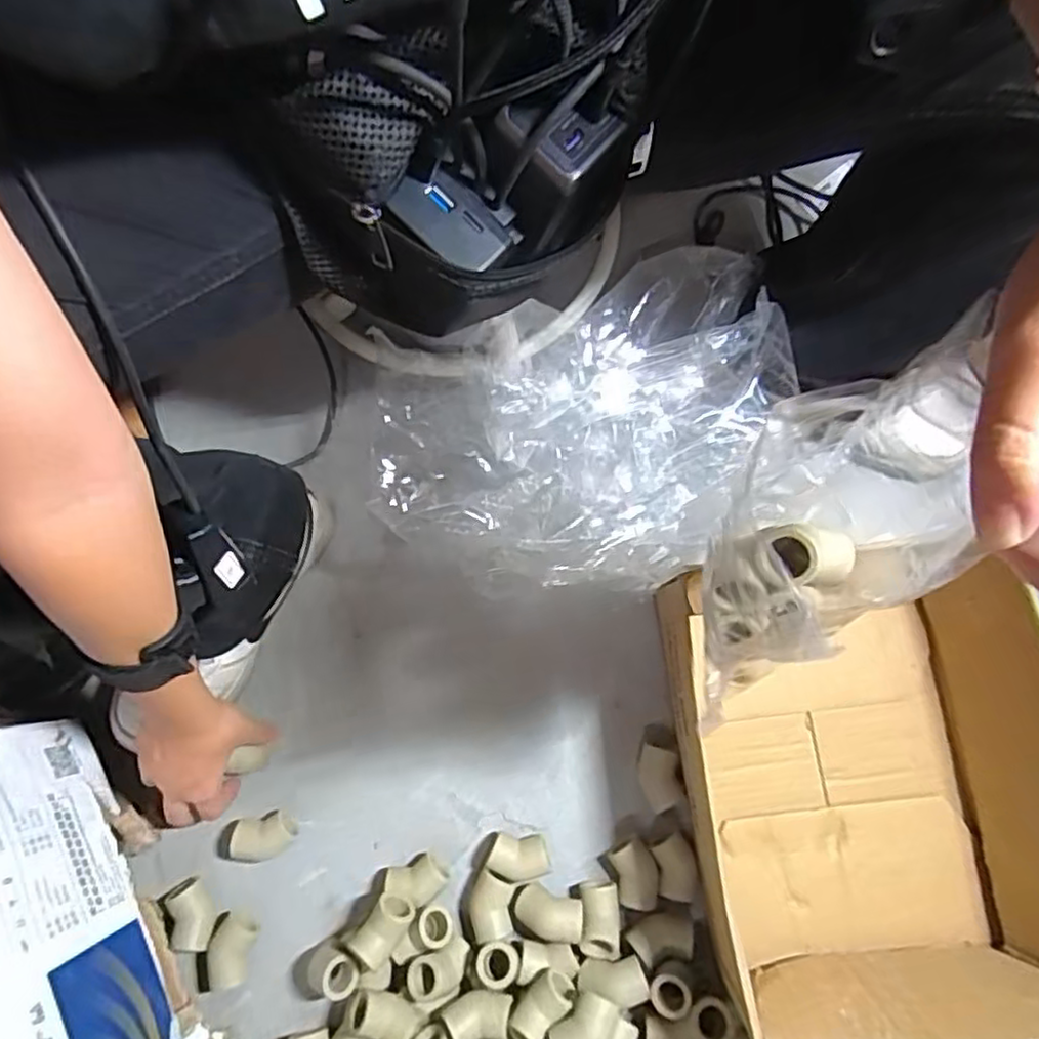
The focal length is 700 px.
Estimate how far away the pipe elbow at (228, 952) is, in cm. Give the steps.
Endpoints: (238, 913), (218, 992)
Real size ~ 6.2 cm
Size in pixels = sqrt((238 - 218)**2 + (992 - 913)**2) = 81 px
Distance = focal length * real size / size in pixels = 700 * 6.2 / 81 = 53.6 cm
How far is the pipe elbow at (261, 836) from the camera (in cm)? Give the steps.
Endpoints: (226, 846), (297, 829)
Real size ~ 5.7 cm
Size in pixels = sqrt((297 - 226)**2 + (846 - 829)**2) = 73 px
Distance = focal length * real size / size in pixels = 700 * 5.7 / 73 = 54.7 cm
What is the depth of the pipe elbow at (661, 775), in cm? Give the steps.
Endpoints: (649, 744), (660, 814)
Real size ~ 5.6 cm
Size in pixels = sqrt((660 - 649)**2 + (814 - 744)**2) = 71 px
Distance = focal length * real size / size in pixels = 700 * 5.6 / 71 = 55.2 cm
